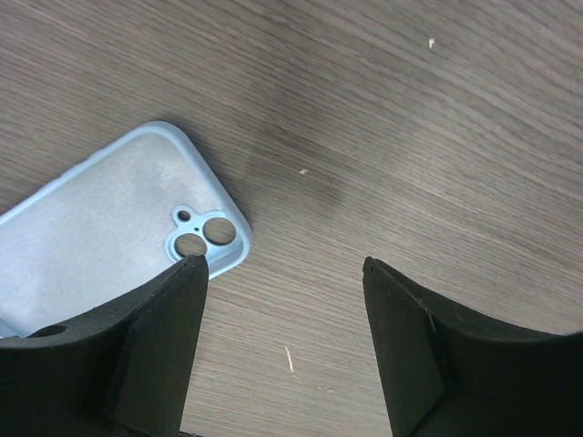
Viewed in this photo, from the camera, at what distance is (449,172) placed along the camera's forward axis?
0.166m

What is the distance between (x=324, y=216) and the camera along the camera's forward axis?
17.5 centimetres

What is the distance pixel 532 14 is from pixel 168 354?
176 mm

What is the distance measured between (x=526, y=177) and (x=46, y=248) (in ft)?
0.771

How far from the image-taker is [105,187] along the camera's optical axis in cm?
16.0

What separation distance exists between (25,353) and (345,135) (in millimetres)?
135

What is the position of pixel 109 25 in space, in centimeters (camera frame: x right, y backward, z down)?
(-6.9, -13.3, -7.3)

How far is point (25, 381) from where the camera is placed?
5.0 centimetres

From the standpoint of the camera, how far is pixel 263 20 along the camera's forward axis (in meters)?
0.133

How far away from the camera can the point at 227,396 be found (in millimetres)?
239

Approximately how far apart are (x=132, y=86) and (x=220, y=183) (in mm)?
53

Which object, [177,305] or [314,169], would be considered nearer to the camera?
[177,305]

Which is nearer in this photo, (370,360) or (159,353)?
(159,353)

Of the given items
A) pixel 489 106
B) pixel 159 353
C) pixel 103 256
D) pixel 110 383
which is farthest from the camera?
pixel 103 256

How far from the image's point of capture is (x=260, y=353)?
0.722 feet

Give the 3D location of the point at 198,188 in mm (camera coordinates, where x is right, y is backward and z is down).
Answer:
(-43, -161, -15)

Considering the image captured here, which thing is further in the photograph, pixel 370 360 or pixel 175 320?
pixel 370 360

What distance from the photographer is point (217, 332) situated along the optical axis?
21.0cm

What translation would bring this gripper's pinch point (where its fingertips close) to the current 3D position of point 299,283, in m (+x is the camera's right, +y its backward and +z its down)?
(0.007, -0.045, 0.016)

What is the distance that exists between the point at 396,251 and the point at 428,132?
6.3 centimetres

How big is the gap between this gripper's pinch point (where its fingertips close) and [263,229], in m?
0.033

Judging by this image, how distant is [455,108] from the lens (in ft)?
0.497

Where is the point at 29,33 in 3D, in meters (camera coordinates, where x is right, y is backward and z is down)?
(-0.099, -0.133, -0.070)

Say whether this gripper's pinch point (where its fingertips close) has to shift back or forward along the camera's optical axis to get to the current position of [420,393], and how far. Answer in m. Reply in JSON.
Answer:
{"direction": "back", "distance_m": 0.062}

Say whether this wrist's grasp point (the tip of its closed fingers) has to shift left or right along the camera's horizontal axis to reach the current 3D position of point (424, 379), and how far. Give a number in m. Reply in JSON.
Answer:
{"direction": "right", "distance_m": 0.035}

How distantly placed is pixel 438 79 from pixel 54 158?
168 millimetres

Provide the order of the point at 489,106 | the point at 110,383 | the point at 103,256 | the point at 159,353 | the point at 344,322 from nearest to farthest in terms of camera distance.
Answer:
the point at 110,383 < the point at 159,353 < the point at 489,106 < the point at 103,256 < the point at 344,322
